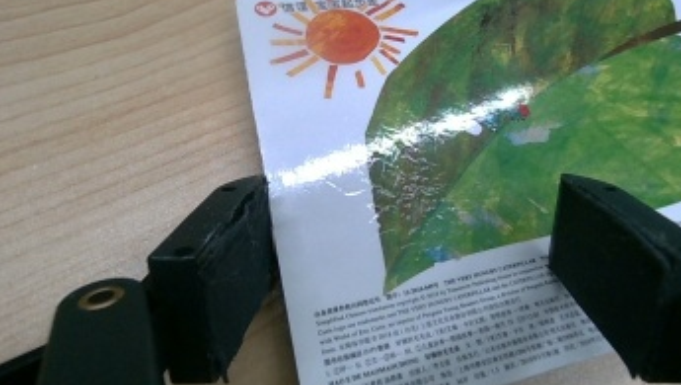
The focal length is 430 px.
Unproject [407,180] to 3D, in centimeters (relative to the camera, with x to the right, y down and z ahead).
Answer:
(1.6, -0.3, 10.2)

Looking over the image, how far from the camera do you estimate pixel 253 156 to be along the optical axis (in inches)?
4.59

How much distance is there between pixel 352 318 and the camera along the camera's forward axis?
3.45 inches

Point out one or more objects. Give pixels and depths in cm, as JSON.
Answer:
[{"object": "booklet", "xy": [506, 158], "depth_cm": 10.8}]

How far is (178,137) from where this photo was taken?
125mm

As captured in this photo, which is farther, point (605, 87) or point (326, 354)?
point (605, 87)

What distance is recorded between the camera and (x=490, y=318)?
3.51 inches

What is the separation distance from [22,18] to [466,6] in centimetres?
14.4

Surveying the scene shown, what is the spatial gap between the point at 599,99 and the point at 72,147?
0.153 meters

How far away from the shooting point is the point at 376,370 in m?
0.084

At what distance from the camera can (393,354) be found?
8.5cm

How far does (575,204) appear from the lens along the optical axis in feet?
0.270

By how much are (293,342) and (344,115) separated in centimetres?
5.6

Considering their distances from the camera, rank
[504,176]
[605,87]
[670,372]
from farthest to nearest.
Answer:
[605,87], [504,176], [670,372]

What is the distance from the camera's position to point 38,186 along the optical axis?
0.379 feet

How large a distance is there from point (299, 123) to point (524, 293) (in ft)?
0.217

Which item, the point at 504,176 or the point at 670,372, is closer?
the point at 670,372

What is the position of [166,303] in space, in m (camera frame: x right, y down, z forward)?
(-0.026, 0.016, 0.066)
